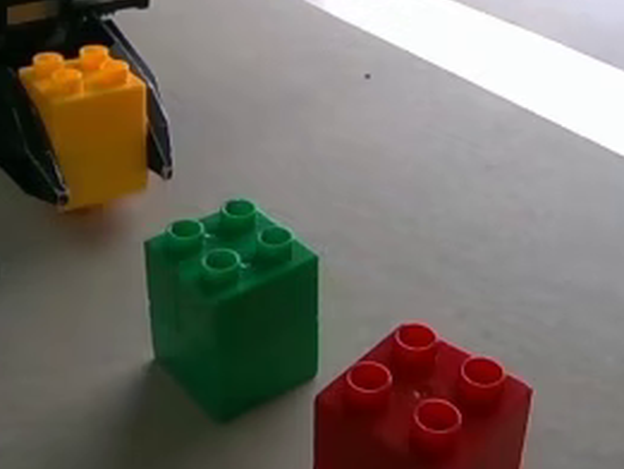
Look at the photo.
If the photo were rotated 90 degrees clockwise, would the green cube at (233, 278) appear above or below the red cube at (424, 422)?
Above
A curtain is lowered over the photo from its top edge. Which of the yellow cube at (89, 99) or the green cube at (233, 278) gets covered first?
The yellow cube
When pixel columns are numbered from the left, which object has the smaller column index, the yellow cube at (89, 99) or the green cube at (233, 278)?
The yellow cube
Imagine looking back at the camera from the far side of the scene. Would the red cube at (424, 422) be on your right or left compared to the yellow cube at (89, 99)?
Left
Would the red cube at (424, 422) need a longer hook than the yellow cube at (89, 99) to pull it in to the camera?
No
